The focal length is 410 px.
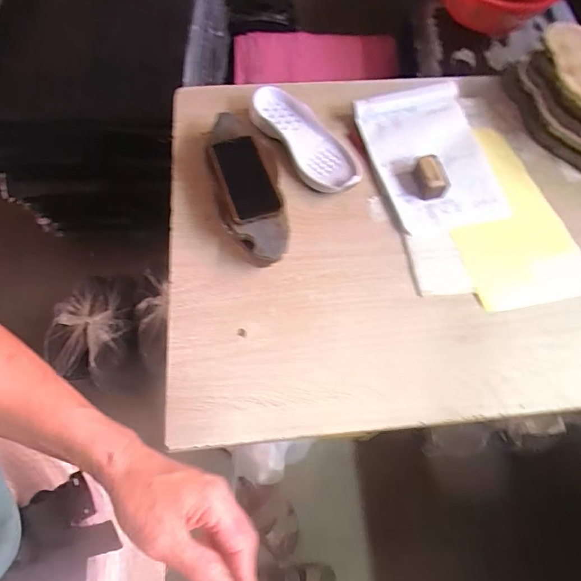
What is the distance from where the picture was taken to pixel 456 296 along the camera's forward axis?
0.622m

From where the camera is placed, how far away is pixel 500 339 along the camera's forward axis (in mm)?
596

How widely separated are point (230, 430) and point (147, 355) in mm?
638

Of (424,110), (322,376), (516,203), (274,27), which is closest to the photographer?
(322,376)

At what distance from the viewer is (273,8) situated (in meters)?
1.833

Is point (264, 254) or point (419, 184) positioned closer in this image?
point (264, 254)

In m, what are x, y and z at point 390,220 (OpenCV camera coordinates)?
(0.167, -0.116, 0.677)

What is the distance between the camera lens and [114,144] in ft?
3.288

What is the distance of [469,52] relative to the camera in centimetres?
137.9

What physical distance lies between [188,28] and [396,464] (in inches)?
52.21

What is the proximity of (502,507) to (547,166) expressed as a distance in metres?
1.045

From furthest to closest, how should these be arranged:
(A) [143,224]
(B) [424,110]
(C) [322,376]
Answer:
(A) [143,224] > (B) [424,110] > (C) [322,376]

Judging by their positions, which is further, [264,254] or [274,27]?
[274,27]

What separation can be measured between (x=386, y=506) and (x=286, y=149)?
1.099m

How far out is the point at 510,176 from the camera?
27.26 inches

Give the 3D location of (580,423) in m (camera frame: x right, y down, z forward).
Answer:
(0.793, 0.362, 1.108)

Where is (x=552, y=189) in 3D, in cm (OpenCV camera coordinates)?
(47.2, -18.2, 73.1)

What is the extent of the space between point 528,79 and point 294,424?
2.668 feet

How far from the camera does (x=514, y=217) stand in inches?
26.09

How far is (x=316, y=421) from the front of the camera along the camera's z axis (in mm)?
530

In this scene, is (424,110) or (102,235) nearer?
(424,110)

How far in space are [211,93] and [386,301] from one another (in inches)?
21.96

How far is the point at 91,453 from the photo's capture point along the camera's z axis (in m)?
0.317
